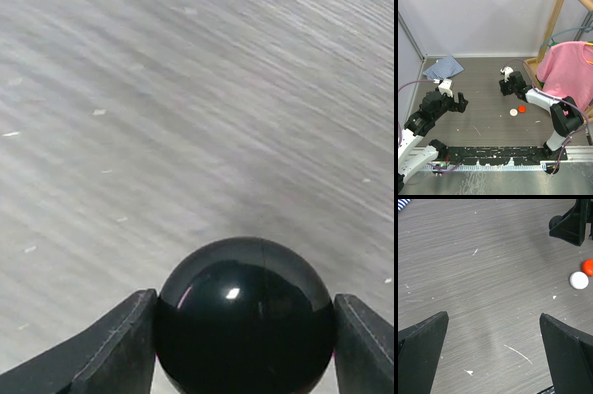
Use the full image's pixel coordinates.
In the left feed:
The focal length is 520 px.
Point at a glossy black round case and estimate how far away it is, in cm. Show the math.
Location: (244, 329)
Opposite edges: (154, 328), (335, 328)
Span in pixels = 335 - 154 = 181 px
Real span ~ 4.7 cm
Depth = focal length * real span / span in pixels = 520 * 4.7 / 181 = 13.5 cm
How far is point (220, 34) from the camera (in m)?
0.239
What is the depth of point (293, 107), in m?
0.236
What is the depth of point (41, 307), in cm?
23.5
